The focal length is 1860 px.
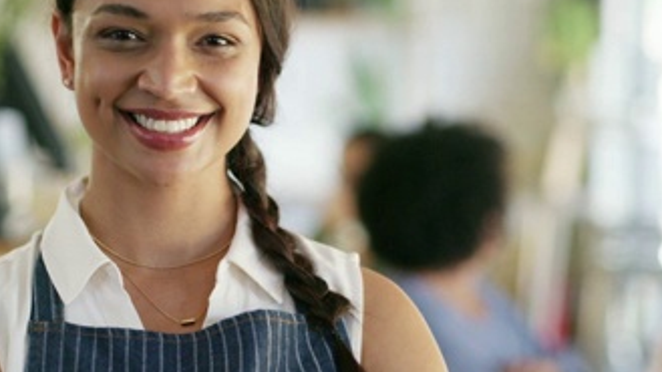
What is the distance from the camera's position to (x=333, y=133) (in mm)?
9406

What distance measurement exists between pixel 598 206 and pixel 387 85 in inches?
51.7

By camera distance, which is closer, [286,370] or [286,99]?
[286,370]

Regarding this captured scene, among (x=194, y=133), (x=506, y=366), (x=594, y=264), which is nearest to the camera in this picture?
(x=194, y=133)

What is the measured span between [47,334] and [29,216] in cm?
344

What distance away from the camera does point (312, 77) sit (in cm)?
942

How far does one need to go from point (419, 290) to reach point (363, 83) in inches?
207

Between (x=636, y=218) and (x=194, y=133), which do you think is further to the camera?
(x=636, y=218)

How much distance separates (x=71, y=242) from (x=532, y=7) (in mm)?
7704

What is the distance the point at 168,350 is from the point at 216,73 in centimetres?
27

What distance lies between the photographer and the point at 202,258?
188 cm

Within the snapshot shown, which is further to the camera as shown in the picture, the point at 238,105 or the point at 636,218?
the point at 636,218

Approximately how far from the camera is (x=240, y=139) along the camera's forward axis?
1.94m

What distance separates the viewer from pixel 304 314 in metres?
1.88

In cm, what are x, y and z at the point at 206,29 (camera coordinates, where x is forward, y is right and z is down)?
(178, -12, -15)

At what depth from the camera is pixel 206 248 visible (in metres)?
1.88

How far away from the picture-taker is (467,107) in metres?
9.35

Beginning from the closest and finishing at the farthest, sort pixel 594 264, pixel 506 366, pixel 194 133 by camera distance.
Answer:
1. pixel 194 133
2. pixel 506 366
3. pixel 594 264

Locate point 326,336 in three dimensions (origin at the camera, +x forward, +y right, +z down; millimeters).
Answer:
(1875, -4, 152)

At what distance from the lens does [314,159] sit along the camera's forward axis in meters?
9.41

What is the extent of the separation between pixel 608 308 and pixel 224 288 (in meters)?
6.62

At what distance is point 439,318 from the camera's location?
3807 mm

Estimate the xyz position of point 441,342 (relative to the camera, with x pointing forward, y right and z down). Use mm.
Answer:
(3771, 224, 318)
